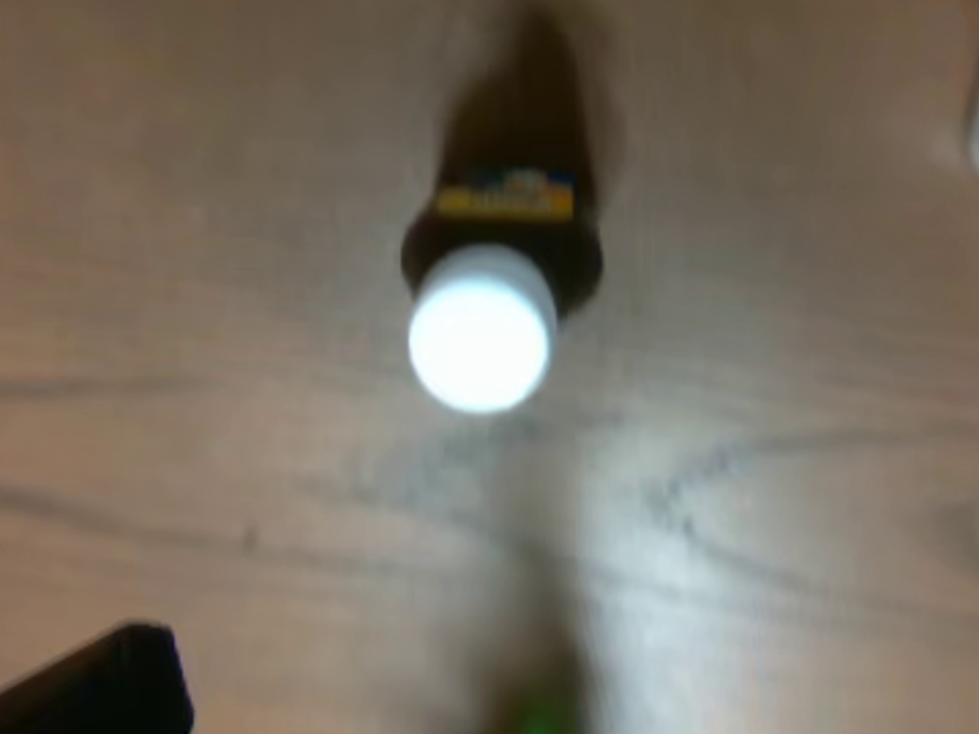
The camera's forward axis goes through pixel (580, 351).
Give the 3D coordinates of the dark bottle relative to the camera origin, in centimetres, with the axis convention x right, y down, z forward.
(-1.7, -2.0, 18.5)
